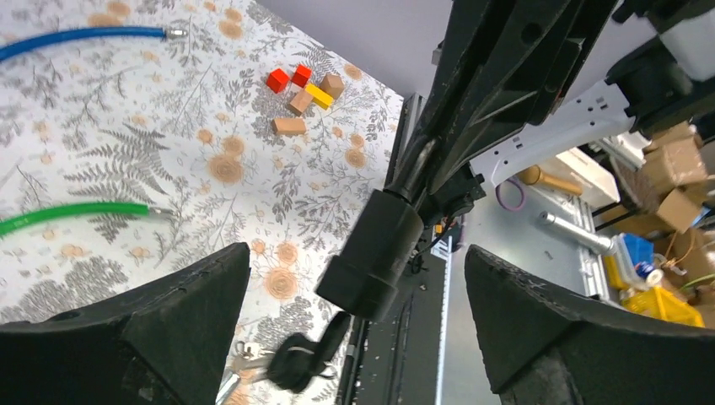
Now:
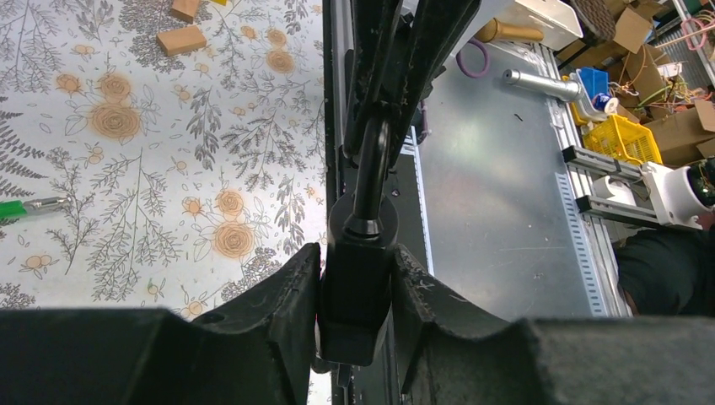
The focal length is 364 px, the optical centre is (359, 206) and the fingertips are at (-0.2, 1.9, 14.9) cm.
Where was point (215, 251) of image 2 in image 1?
[264, 287]
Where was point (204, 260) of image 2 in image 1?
[254, 292]
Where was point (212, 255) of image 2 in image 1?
[261, 290]
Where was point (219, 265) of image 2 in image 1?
[264, 300]
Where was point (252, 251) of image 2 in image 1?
[292, 298]
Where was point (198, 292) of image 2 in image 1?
[241, 316]
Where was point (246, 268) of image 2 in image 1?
[284, 310]
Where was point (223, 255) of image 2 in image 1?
[270, 293]
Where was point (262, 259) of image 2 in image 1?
[299, 307]
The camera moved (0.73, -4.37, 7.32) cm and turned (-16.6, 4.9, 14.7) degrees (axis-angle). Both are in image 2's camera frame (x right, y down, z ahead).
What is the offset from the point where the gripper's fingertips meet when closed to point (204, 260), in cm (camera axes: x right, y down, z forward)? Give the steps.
Same point in image 1: (254, 292)
Lens distortion: small
Corrected for the turn = (254, 292) rotated by (16.6, -4.9, -14.7) degrees = (236, 214)
Disparity in y = 214 - 260 = -46 px
Pixels from centre = 214 - 206 = 8 px
Depth = (focal length * move down - pixels from centre * move ahead) / disparity = (364 * (-4.37) - 8 * 7.32) / (-46) = (-1590.68 - 58.56) / (-46) = -1649.24 / (-46) = 35.9 cm
Right of the camera = (x - centre x) * depth / focal length = (204 - 359) * 35.9 / 364 = -15.3 cm
Down from the camera = (y - centre y) * depth / focal length = (260 - 206) * 35.9 / 364 = 5.3 cm
Offset = (right, down, depth) - fingertips = (-15.3, 5.3, 35.9) - (-0.2, 1.9, 14.9) = (-15.1, 3.4, 21.0) cm
Would closing now pinch that exact spot? no
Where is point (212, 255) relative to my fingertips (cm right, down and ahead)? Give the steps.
Same point in image 1: (261, 290)
Lens distortion: small
Corrected for the turn = (261, 290) rotated by (16.6, -4.9, -14.7) degrees = (242, 211)
Disparity in y = 211 - 255 = -44 px
Pixels from centre = 211 - 206 = 5 px
Depth = (focal length * move down - pixels from centre * move ahead) / disparity = (364 * (-4.37) - 5 * 7.32) / (-44) = (-1590.68 - 36.6) / (-44) = -1627.28 / (-44) = 37.0 cm
Right of the camera ~ -15.1 cm
Down from the camera ~ 5.0 cm
Offset = (right, down, depth) - fingertips = (-15.1, 5.0, 37.0) - (-0.2, 1.9, 14.9) = (-14.9, 3.1, 22.1) cm
Would closing now pinch that exact spot? no
